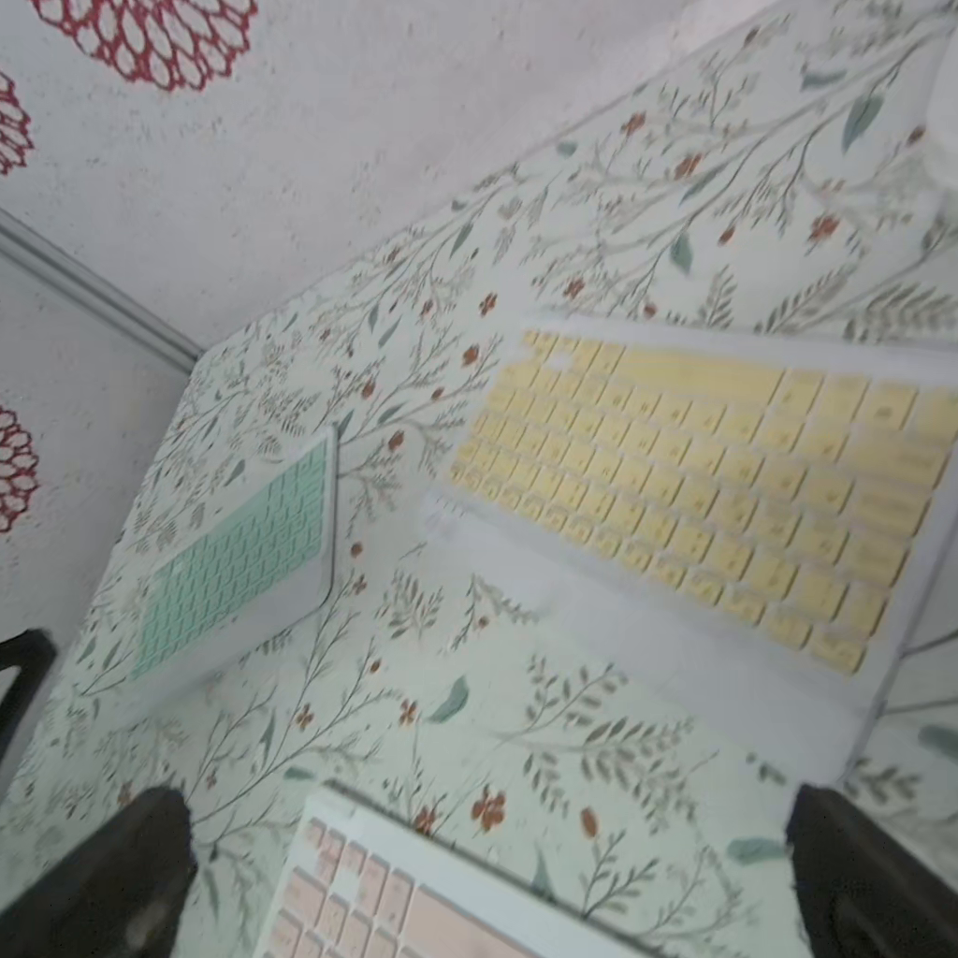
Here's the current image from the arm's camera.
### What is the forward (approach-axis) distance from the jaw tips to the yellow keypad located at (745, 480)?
I'd say 6.6 in.

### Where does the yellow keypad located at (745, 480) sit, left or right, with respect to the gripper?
From what I can see, right.

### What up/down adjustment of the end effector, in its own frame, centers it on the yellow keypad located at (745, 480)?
Move 1.2 in down.

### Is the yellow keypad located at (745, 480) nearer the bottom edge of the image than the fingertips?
No.

